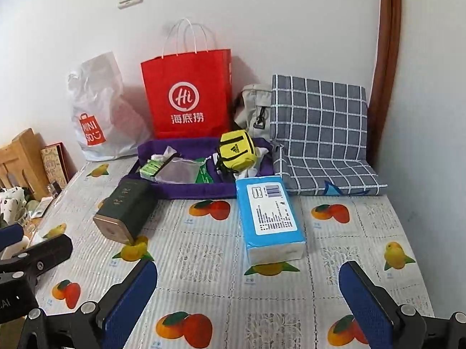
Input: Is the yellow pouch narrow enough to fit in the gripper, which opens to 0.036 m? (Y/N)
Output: N
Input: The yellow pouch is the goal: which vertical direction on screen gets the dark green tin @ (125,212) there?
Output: Up
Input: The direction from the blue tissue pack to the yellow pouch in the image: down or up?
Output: Up
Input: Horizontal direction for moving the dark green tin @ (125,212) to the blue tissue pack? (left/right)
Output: Right
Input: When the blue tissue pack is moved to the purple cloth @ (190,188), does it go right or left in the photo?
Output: Left
